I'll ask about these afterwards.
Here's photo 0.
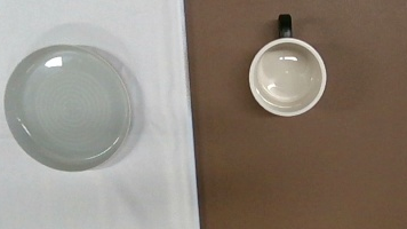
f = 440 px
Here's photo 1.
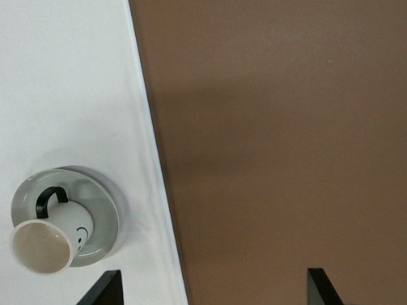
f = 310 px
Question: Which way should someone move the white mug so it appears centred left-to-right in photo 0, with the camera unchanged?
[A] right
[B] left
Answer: [B] left

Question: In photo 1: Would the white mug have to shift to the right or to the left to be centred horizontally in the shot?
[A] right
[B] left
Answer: [A] right

